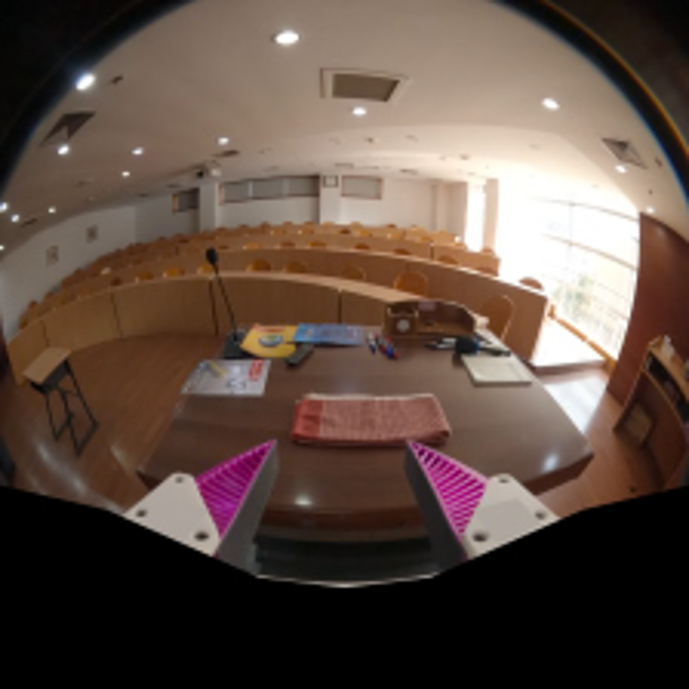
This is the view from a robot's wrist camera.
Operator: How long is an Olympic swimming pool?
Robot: 50 metres
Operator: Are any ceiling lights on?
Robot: Yes, several ceiling lights are on.
Operator: Give an estimate of the distance between the reddish-pink towel at (370, 419) and the dark brown table at (186, 450). In cm, please. Write numbers in words.
Robot: forty-seven centimetres
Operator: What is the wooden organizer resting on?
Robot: The wooden organizer is on the dark brown desk.
Operator: Let me know the depth of the dark brown table at (186, 450). In cm, please. Write numbers in words.
Robot: fifty-three centimetres
Operator: Tell me which of the reddish-pink towel at (370, 419) and the spot at pixel (435, 127) sits nearer to the lens.
Robot: the reddish-pink towel at (370, 419)
Operator: Less than 1000 centimetres between the lens and the spot at pixel (149, 213)? (Y/N)
Robot: Y
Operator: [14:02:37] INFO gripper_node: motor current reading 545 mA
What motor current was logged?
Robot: The logged motor current was 545 mA.
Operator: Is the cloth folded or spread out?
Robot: The cloth is folded.
